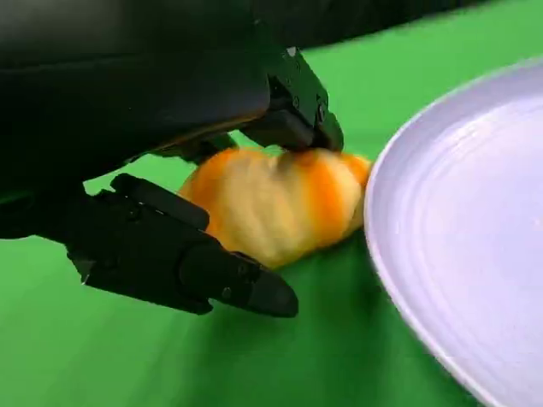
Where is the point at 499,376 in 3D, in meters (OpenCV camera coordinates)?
(0.065, 0.050, 0.094)

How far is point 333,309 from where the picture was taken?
0.453 feet

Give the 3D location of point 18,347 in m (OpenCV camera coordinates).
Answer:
(-0.145, 0.083, 0.192)

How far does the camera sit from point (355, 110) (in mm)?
280

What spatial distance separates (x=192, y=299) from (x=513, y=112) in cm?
18.6

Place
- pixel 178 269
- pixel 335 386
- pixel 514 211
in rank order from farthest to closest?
pixel 514 211
pixel 335 386
pixel 178 269

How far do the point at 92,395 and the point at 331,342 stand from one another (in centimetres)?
10.9

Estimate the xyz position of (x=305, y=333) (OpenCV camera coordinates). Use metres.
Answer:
(0.014, 0.052, 0.134)

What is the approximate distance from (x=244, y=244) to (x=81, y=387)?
103 millimetres

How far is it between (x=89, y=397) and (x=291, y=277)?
4.11 inches

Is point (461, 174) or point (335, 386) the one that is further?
point (461, 174)

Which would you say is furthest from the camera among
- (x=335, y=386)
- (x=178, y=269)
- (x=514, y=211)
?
(x=514, y=211)

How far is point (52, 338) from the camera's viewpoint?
18.7 centimetres

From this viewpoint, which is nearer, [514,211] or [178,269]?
[178,269]

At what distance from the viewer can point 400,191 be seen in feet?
0.50

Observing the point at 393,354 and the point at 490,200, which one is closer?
the point at 393,354

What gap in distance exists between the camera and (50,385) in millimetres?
162

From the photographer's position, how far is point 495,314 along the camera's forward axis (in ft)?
0.36

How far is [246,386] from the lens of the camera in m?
0.12

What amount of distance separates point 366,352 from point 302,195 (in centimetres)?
6.4

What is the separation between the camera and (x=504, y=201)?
0.460 feet

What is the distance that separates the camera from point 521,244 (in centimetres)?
12.4

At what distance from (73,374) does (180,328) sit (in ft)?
0.19
